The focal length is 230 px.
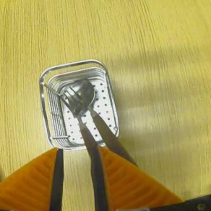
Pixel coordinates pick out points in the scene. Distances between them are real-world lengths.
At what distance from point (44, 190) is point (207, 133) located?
27.2 centimetres

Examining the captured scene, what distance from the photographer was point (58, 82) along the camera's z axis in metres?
0.29

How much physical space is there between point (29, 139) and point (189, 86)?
0.25 metres

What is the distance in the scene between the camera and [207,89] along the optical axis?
0.32m

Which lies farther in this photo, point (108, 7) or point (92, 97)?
point (108, 7)

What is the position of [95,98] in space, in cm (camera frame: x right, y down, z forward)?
(-1.4, -1.0, 31.5)

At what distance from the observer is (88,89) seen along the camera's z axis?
310mm

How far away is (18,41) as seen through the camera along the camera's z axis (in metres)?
0.35

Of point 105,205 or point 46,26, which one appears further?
point 46,26

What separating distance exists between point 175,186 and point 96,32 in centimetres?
29.3

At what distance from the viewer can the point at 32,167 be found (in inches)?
4.85

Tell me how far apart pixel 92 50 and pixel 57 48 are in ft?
0.18

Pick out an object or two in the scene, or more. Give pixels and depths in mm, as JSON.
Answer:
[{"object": "desk", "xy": [186, 62], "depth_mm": 327}, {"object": "spoon", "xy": [77, 95], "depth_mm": 307}]

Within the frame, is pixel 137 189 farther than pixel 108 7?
No

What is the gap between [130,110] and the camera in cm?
32.4

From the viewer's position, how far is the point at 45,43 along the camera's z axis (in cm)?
34.3

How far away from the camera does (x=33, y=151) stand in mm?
327

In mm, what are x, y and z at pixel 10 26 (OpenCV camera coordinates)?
(-161, -149, 349)
